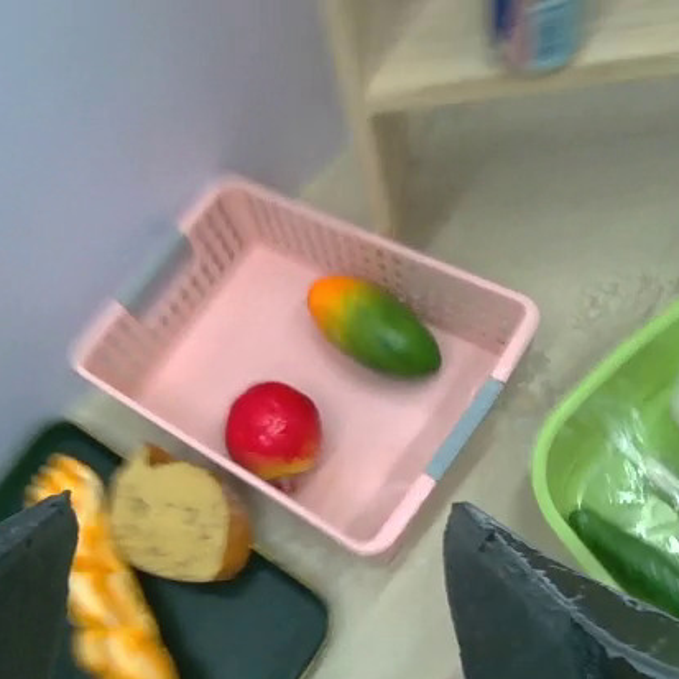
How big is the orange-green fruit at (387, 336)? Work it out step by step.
Physical size ≈ 11.7 cm
Opposite edges: (313, 287), (436, 369)
Size in the image = √((436 - 313)² + (369 - 287)²) = 148 px
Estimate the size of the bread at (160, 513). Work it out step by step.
Physical size ≈ 11.6 cm
Opposite edges: (112, 493), (250, 552)
Size in the image = √((250 - 112)² + (552 - 493)²) = 150 px
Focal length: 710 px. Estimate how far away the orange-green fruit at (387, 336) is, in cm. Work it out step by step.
Depth = focal length × physical size / size in the image = 710 × 11.7 / 148 = 56.1 cm
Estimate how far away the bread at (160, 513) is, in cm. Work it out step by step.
Depth = focal length × physical size / size in the image = 710 × 11.6 / 150 = 54.9 cm
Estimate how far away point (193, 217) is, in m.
0.59
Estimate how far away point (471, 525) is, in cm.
13.2
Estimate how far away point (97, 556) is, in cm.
51.3
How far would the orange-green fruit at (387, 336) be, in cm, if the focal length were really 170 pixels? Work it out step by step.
Depth = focal length × physical size / size in the image = 170 × 11.7 / 148 = 13.4 cm
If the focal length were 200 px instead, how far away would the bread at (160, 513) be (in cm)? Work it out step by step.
Depth = focal length × physical size / size in the image = 200 × 11.6 / 150 = 15.5 cm
